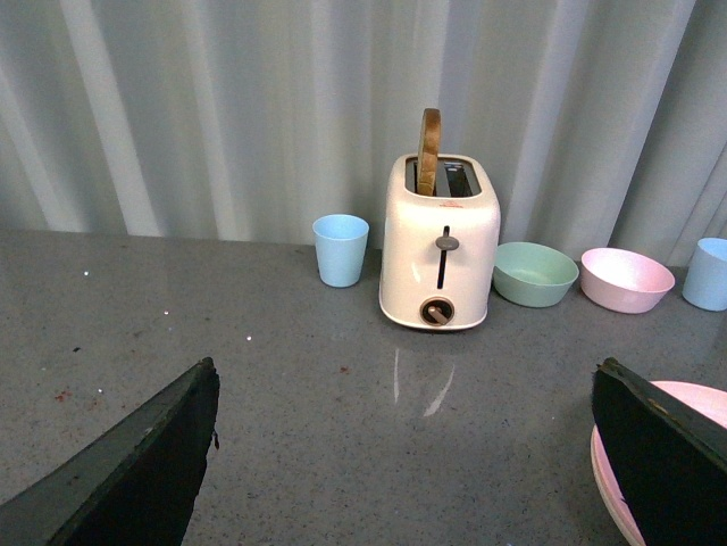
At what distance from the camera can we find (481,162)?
694mm

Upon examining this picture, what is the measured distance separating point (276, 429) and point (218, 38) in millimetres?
500

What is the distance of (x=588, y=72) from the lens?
0.60 m

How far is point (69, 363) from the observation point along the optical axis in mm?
501

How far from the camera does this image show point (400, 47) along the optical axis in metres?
0.60

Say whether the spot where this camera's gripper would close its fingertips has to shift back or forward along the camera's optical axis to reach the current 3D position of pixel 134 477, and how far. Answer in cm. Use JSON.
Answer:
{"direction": "back", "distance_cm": 3.4}

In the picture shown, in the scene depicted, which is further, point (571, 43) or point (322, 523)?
point (571, 43)

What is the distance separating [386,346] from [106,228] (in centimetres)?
57.5

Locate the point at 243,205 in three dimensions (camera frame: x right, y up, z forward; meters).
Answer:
(-0.195, 0.121, 0.738)

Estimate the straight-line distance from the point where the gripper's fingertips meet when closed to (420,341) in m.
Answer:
0.46

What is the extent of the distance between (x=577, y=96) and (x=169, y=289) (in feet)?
2.05

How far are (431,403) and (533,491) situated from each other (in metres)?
0.12

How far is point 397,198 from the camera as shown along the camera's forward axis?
0.51 meters

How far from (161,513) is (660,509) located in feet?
0.29

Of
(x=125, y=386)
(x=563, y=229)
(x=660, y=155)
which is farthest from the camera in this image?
(x=563, y=229)

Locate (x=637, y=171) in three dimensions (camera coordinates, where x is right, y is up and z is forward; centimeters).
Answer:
(40.4, 15.9, 66.1)

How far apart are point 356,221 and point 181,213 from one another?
1.069ft

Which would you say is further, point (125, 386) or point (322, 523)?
point (125, 386)

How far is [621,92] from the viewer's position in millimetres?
580

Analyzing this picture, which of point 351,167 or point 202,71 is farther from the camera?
point 351,167

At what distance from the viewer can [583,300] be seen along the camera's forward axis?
0.64 metres

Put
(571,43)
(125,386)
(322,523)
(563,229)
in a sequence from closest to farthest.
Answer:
(322,523), (125,386), (571,43), (563,229)

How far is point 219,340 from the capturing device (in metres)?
0.54

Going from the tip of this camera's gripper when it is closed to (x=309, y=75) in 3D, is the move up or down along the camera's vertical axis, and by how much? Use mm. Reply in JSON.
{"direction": "up", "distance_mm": 298}

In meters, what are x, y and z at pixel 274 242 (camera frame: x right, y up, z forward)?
(-0.153, 0.063, 0.780)

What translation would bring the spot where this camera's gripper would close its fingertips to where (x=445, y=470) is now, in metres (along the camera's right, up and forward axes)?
(0.064, -0.147, 0.297)

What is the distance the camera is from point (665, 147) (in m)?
0.62
